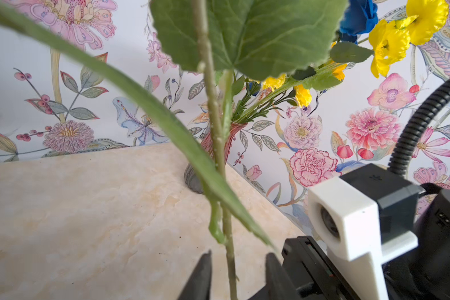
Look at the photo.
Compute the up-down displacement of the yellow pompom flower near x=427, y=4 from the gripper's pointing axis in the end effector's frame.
up 5.7 inches
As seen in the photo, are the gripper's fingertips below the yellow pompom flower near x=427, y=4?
yep
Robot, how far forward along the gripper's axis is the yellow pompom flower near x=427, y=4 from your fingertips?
10.8 inches
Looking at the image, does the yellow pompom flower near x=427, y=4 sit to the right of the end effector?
yep
